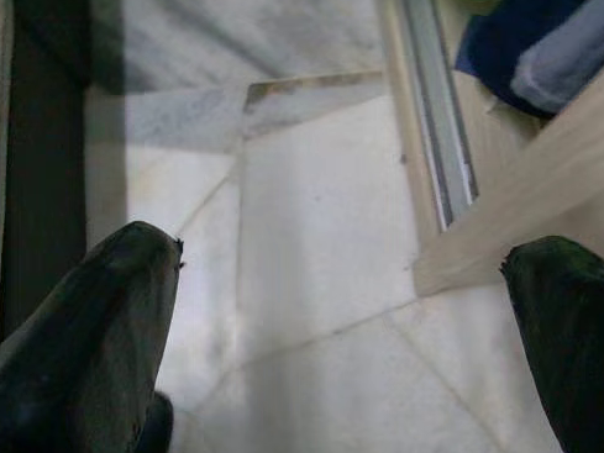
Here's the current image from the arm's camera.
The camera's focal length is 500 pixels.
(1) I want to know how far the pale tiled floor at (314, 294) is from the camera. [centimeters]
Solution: 68cm or so.
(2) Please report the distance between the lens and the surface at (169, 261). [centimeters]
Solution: Close to 9cm.
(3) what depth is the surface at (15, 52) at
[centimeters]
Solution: I'd estimate 57cm.
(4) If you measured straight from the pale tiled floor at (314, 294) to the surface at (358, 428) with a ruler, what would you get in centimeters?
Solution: roughly 18cm
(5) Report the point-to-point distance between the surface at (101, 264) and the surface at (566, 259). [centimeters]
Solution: roughly 7cm
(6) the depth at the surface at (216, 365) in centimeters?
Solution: I'd estimate 66cm.
